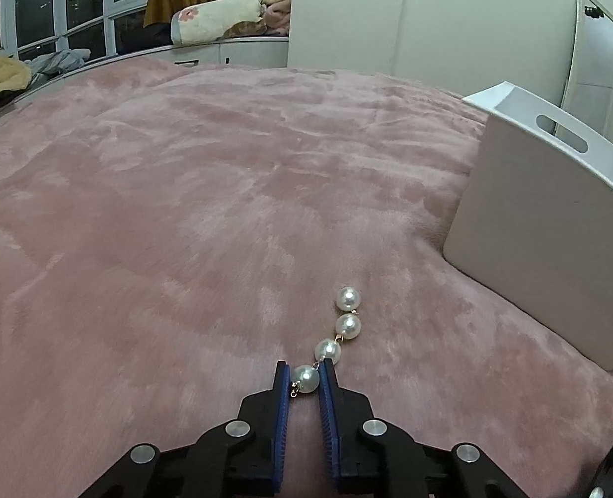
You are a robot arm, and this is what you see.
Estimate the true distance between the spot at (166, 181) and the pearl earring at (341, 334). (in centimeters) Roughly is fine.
about 16 centimeters

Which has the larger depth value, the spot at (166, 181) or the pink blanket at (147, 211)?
the spot at (166, 181)

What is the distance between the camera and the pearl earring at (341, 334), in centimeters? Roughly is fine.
about 12 centimeters

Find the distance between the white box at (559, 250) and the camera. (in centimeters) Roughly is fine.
about 12 centimeters

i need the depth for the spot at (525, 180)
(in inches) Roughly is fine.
about 5 inches

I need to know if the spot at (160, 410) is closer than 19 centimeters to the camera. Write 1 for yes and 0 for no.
1

